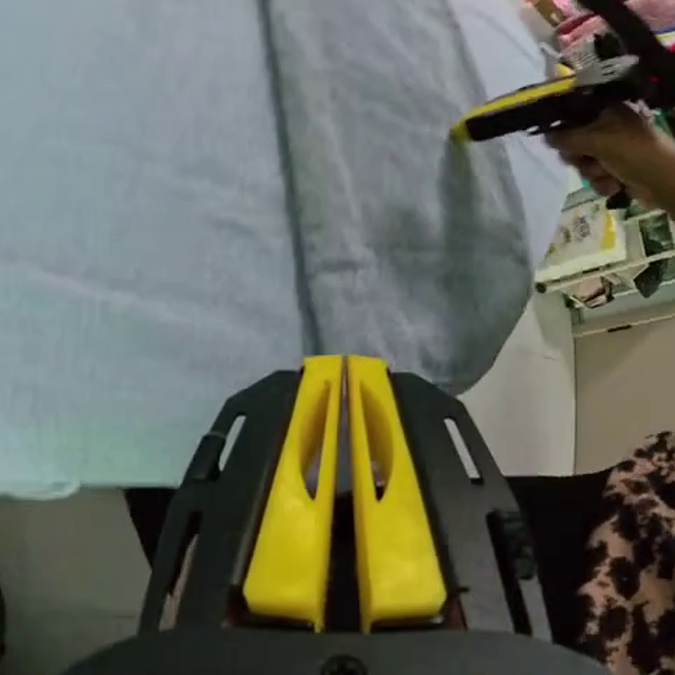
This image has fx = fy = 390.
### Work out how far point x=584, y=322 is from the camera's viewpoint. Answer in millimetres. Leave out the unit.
2106

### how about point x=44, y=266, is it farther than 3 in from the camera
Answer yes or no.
Yes

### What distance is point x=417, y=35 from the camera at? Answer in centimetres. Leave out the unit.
38.5

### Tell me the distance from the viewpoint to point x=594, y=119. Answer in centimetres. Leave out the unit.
25.7

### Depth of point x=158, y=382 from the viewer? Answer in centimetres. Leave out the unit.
19.7

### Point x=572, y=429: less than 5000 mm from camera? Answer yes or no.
Yes

